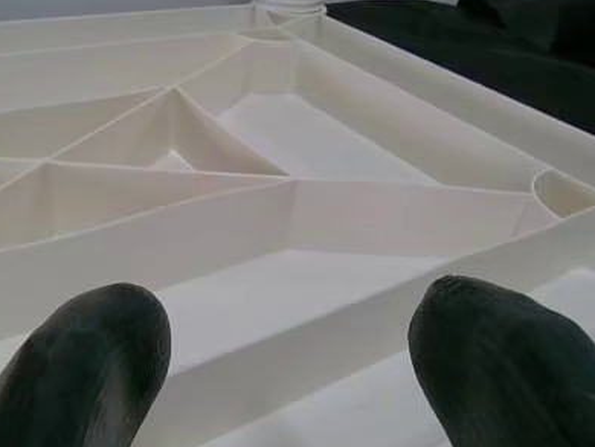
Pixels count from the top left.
1. What distance is the surface at (540, 315) from the camera at?
0.079 m.
2. Which is closer: the surface at (261, 41), the surface at (214, 437)?
The surface at (214, 437).
3. am i right that the surface at (307, 354) is further from camera than the surface at (237, 264)
Nope.
4. Estimate, in the real 3D scene, the distance from the surface at (261, 41) to the surface at (307, 354).
0.263 m.
5. Depth reading at the surface at (322, 212)?
0.243 m.
